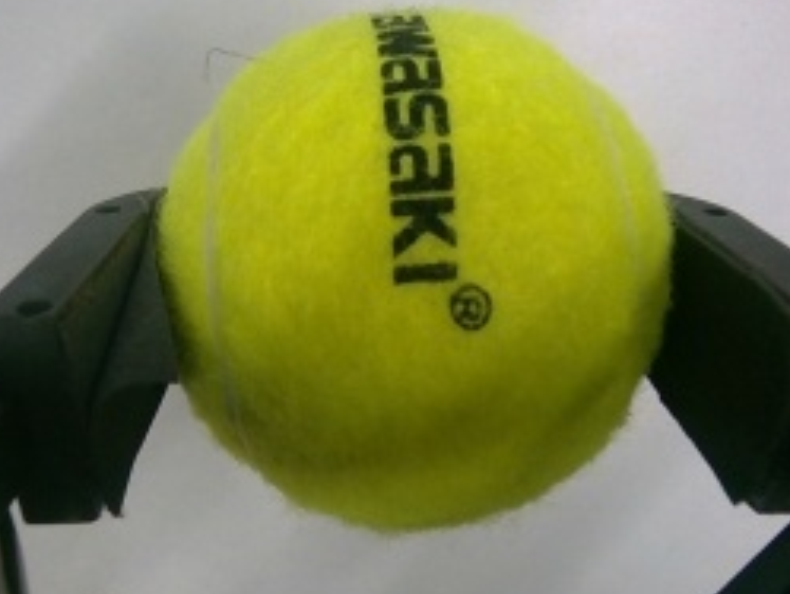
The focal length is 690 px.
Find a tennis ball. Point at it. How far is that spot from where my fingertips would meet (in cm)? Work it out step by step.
Where the fingertips would meet: pixel (401, 250), depth ≈ 10.8 cm
Tennis ball: pixel (414, 214), depth ≈ 6.2 cm
Forward = object depth - fingertip depth = 6.2 - 10.8 = -4.6 cm
Right of the fingertips ≈ -0.1 cm
Down from the fingertips ≈ -0.1 cm
Distance = sqrt(forward^2 + right^2 + down^2) = sqrt((-4.6)^2 + (-0.1)^2 + (-0.1)^2) = 4.6 cm
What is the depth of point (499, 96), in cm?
6.5
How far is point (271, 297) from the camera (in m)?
0.06
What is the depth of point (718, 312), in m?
0.07
